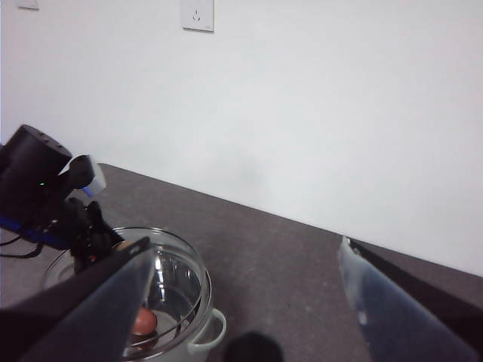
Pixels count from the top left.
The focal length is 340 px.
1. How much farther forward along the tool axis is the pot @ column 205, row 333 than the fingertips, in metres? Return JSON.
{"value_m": 0.275}
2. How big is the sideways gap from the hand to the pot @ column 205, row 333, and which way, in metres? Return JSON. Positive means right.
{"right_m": -0.061}
